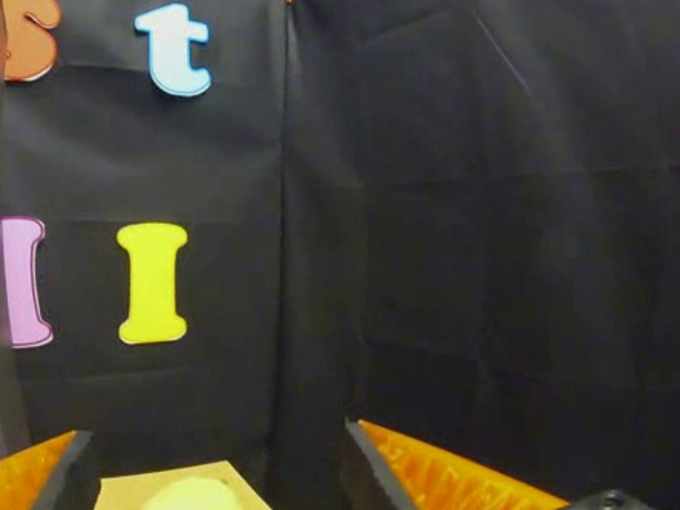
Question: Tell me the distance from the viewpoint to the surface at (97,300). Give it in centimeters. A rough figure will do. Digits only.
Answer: 65

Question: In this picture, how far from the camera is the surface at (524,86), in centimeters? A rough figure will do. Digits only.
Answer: 51

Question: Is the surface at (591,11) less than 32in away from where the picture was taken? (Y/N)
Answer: Y.

